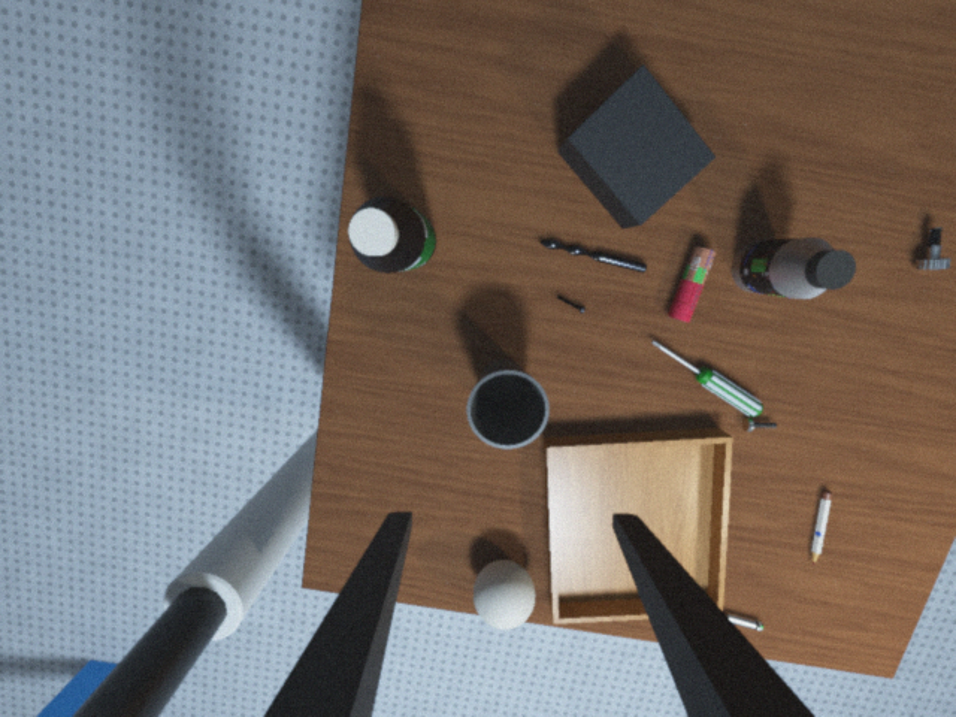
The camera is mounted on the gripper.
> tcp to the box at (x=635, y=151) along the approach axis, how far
29.0 centimeters
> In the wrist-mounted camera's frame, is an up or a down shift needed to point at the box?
Up
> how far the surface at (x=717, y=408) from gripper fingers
42.5 centimeters
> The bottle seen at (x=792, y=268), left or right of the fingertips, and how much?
24.3 centimeters right
